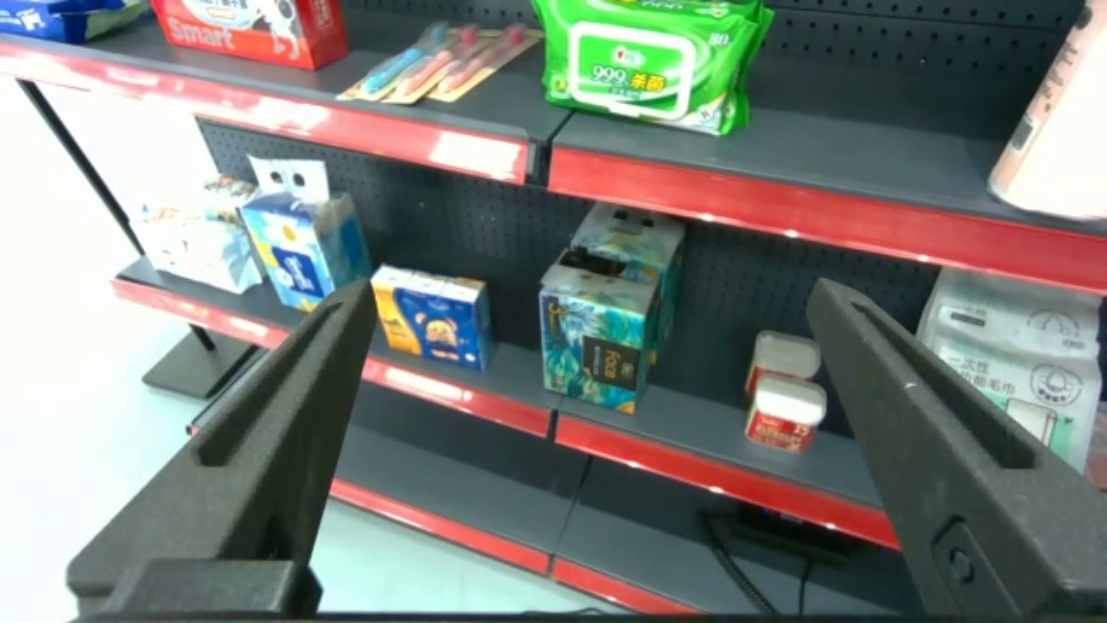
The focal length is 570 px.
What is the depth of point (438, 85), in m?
0.58
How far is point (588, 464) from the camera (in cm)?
111.3
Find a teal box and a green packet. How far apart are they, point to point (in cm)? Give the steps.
Teal box: at (308, 243), depth: about 79.2 cm
Green packet: at (647, 57), depth: about 48.8 cm
Gap in the image plane: about 43.9 cm
Depth gap = 79.2 - 48.8 = 30.4 cm
Straight-line distance = sqrt(gap in the image plane^2 + depth gap^2) = sqrt(43.9^2 + 30.4^2) = 53.4 cm
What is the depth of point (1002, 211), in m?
0.42
